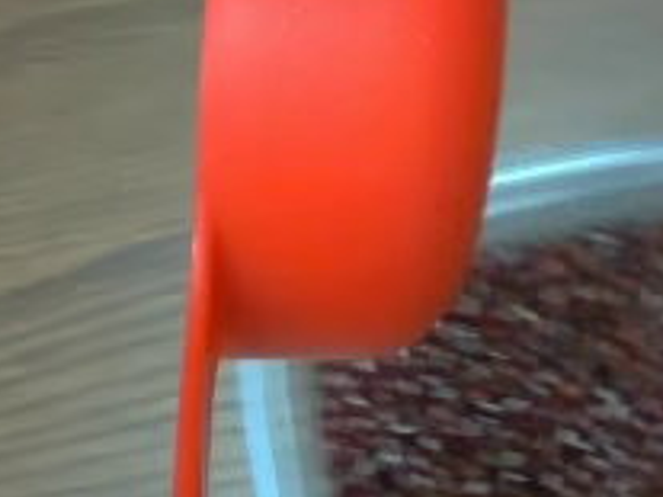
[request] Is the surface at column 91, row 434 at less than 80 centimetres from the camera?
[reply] yes
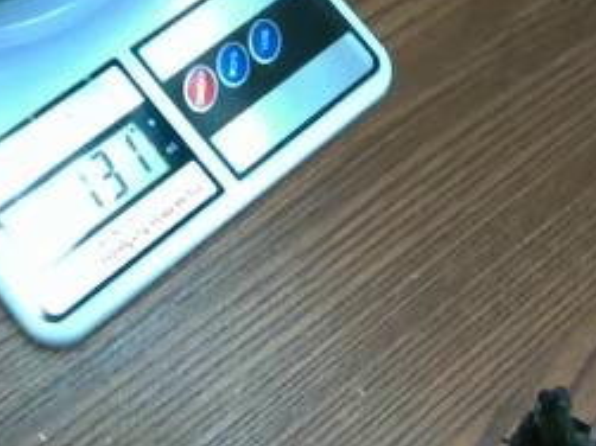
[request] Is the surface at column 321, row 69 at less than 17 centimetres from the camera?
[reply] no
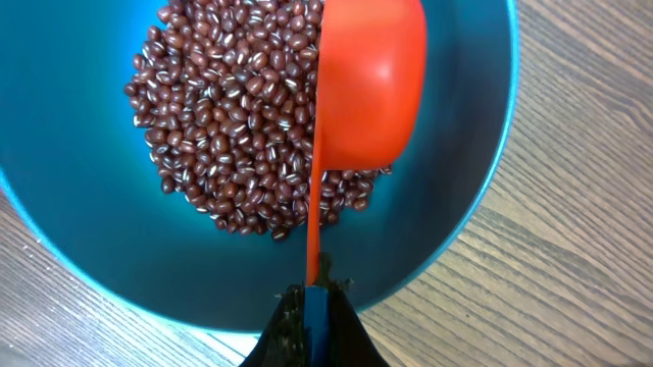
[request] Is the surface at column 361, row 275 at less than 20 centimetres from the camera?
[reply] yes
